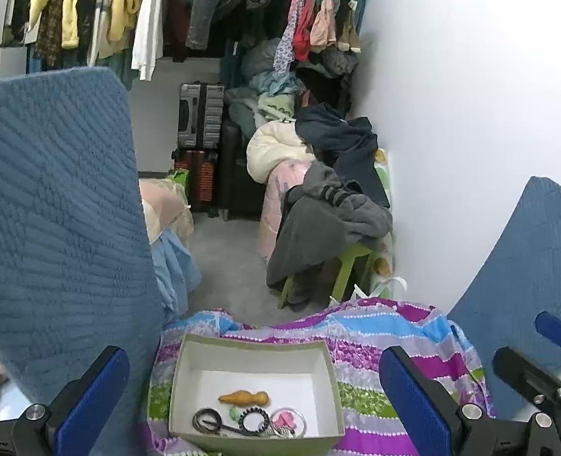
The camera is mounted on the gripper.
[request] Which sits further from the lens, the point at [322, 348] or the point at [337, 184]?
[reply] The point at [337, 184]
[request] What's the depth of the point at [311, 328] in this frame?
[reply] 64.4 centimeters
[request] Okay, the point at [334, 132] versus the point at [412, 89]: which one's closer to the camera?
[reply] The point at [412, 89]
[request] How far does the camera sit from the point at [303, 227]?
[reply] 108.6 centimeters
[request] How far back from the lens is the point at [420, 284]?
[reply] 98.5 centimeters
